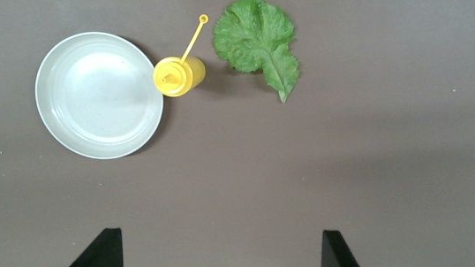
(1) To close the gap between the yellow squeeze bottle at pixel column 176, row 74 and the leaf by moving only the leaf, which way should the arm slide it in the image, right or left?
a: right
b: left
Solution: b
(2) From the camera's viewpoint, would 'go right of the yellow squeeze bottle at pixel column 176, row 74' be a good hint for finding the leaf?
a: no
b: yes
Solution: b
